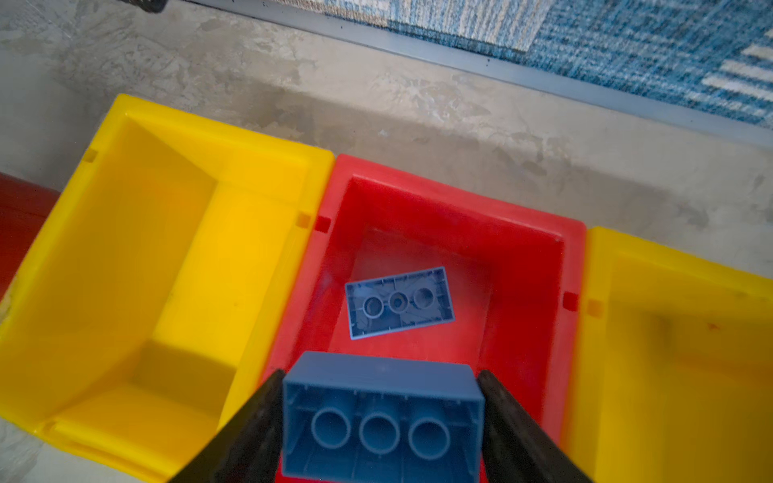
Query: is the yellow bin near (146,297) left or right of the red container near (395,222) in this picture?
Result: Left
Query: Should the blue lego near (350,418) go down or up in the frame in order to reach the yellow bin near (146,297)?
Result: Up
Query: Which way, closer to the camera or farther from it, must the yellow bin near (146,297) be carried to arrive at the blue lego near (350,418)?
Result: Closer
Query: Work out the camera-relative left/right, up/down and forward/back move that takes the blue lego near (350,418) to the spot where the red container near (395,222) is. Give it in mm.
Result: 18 mm to the right; 60 mm up; 89 mm forward
